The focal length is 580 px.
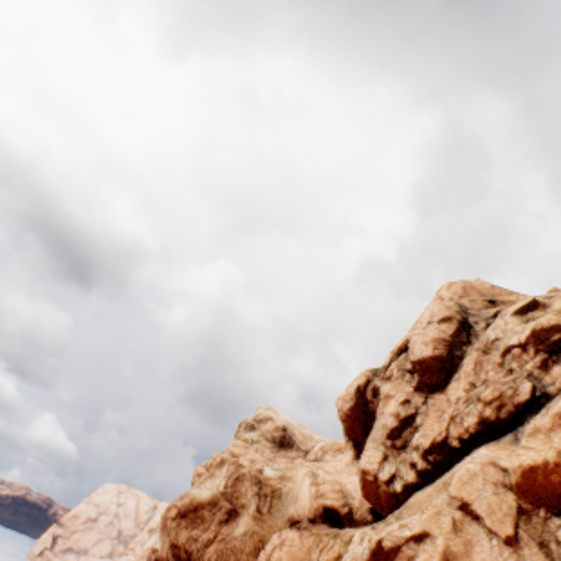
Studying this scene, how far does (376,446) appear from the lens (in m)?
24.1

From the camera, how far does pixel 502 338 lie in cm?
2313

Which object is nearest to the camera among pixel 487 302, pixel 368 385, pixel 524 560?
pixel 524 560

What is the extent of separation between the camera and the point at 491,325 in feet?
78.1

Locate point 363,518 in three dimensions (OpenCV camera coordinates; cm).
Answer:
(336, 1000, 2430)

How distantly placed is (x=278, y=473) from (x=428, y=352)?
1320 cm

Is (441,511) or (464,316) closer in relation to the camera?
(441,511)

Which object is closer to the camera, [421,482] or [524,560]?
[524,560]

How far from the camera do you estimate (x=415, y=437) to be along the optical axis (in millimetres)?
22555

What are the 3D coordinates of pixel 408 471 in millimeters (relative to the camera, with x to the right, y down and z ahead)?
(4732, 7284, 22140)

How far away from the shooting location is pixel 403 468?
22682 millimetres

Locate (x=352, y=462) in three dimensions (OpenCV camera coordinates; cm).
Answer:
(364, 961, 3040)

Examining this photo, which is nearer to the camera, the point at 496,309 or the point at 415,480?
the point at 415,480

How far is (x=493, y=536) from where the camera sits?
682 inches

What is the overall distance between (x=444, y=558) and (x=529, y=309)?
11.3 metres

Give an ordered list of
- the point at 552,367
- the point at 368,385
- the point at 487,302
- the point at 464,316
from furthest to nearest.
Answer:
the point at 368,385, the point at 487,302, the point at 464,316, the point at 552,367

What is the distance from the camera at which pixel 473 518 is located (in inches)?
696

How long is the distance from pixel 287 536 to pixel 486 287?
15.9m

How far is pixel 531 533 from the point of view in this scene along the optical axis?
57.8 ft

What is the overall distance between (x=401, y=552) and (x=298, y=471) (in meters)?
14.7

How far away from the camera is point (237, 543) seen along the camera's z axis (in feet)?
102

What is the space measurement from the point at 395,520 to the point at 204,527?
60.8 ft

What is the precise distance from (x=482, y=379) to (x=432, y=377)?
191 centimetres
